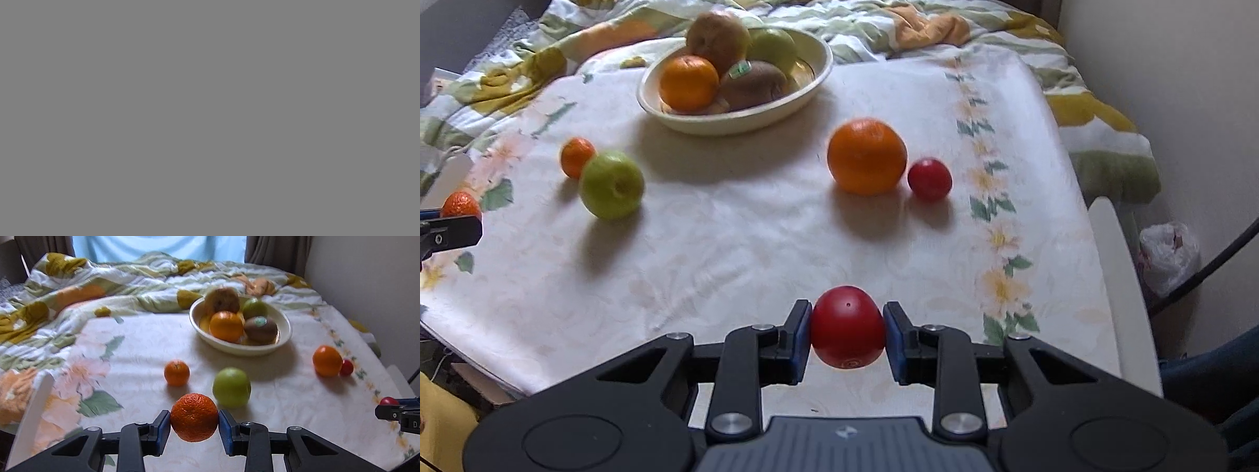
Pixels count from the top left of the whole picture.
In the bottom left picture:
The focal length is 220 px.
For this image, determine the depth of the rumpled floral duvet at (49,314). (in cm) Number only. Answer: 78.6
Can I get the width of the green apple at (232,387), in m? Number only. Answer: 0.049
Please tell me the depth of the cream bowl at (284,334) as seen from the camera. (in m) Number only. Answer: 0.378
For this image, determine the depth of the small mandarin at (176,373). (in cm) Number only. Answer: 29.7
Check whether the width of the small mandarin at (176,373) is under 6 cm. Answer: yes
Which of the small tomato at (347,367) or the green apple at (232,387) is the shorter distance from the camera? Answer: green apple
